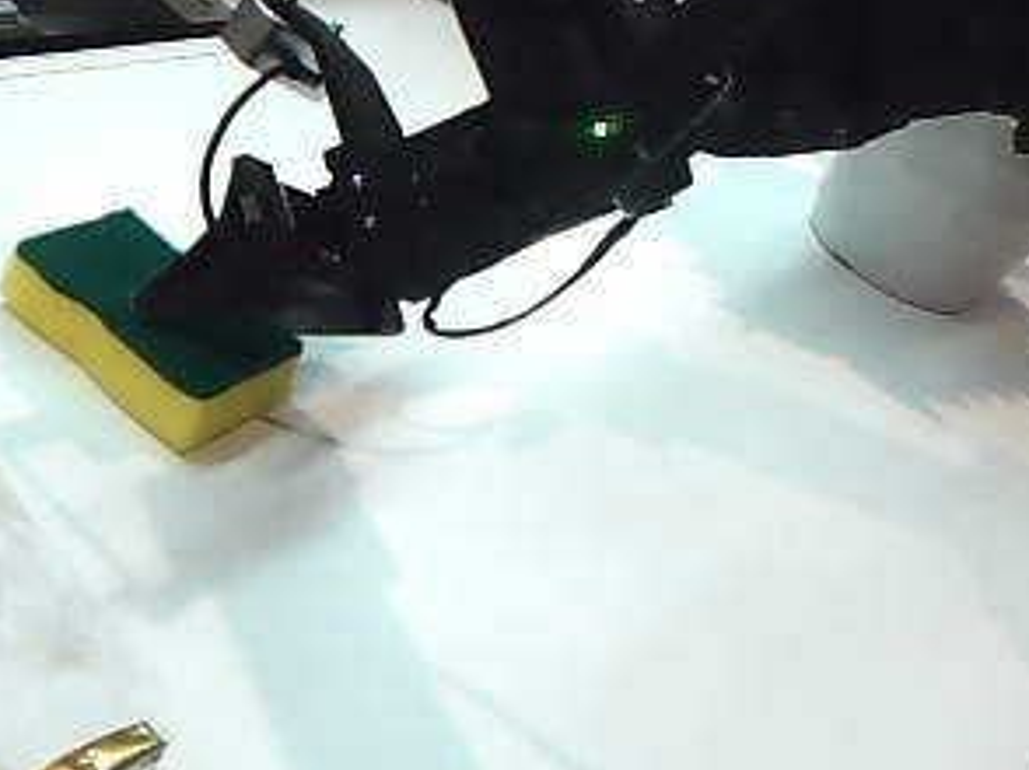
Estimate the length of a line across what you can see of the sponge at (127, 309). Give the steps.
True size ≈ 11.3 cm
Edge pixels: (35, 236), (260, 415)
Size in the image = √((260 − 35)² + (415 − 236)²) = 288 px
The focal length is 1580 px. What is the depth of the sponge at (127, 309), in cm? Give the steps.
Distance = focal length × true size / size in the image = 1580 × 11.3 / 288 = 62.0 cm
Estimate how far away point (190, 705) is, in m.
0.507
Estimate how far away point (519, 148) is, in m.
0.561
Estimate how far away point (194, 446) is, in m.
0.602
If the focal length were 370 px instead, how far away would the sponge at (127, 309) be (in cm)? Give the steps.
Distance = focal length × true size / size in the image = 370 × 11.3 / 288 = 14.5 cm
